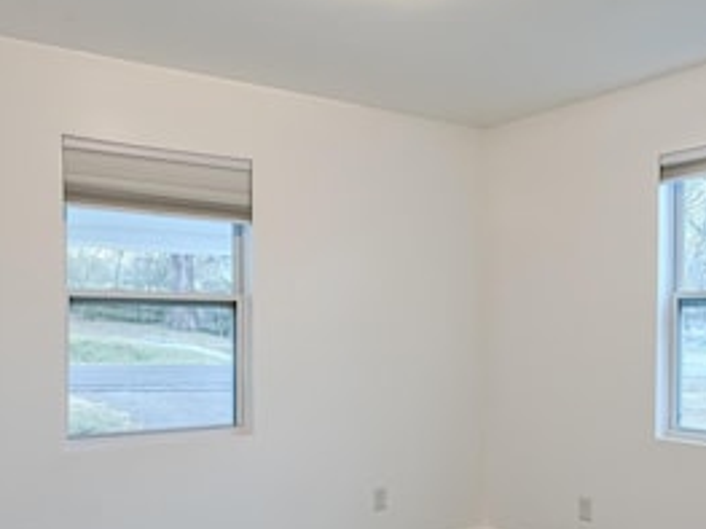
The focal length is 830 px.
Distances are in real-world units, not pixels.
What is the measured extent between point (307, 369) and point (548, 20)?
2054mm

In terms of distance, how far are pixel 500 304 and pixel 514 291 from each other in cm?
14

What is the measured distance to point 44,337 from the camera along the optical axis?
356 cm

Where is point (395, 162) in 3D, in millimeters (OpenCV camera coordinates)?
(248, -556, 4685)

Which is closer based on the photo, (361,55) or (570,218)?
(361,55)

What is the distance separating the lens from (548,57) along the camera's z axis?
3708mm

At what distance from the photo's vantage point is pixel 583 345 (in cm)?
426

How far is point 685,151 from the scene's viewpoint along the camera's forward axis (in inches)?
151

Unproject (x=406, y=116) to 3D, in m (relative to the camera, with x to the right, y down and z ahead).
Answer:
(0.31, -0.82, 4.74)

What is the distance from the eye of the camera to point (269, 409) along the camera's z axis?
413 cm

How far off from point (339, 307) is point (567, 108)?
1618 mm

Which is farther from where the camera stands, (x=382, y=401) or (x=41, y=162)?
(x=382, y=401)

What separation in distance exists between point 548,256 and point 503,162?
2.27ft

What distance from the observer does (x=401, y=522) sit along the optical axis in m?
4.54

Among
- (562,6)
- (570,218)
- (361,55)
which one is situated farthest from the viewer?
(570,218)

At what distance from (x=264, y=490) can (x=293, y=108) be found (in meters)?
1.94

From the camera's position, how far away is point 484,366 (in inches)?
194

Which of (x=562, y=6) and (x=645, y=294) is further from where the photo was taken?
(x=645, y=294)

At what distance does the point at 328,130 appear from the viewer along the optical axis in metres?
4.45

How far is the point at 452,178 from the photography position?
4910 mm

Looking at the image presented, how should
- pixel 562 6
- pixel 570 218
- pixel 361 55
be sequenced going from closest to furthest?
pixel 562 6 < pixel 361 55 < pixel 570 218

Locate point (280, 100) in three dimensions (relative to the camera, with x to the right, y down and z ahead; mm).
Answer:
(-359, -812, 4278)

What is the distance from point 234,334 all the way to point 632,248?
202cm
